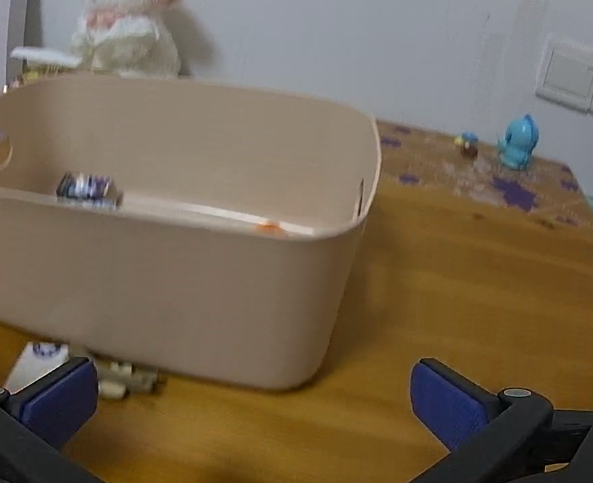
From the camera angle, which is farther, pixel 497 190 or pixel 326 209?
pixel 497 190

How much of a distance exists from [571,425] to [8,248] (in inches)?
10.40

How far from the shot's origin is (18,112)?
373 mm

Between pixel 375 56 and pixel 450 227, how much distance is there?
1.008 ft

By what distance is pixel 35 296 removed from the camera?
262 mm

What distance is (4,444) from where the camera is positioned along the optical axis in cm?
6.6

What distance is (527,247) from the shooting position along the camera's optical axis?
461mm

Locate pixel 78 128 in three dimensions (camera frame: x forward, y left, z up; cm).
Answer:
(41.6, 19.4, 10.3)

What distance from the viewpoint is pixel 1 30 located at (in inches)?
25.85

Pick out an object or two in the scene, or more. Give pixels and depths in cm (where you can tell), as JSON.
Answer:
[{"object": "white plush lamb", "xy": [127, 19], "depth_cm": 58.9}, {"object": "small white box", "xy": [39, 361]}, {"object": "blue figurine", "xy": [518, 141], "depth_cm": 60.0}, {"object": "beige plastic bin", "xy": [157, 273], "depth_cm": 23.2}]

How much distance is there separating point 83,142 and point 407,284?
0.307 metres

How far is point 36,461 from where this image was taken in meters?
0.063

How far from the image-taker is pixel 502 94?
649 millimetres

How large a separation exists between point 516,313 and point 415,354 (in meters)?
0.108

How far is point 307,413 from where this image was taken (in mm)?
282

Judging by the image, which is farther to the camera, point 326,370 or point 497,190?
point 497,190

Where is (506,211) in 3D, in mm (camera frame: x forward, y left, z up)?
(518, -229, 32)

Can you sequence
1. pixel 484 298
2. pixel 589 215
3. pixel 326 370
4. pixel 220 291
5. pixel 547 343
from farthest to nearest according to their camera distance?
pixel 589 215 → pixel 484 298 → pixel 547 343 → pixel 326 370 → pixel 220 291
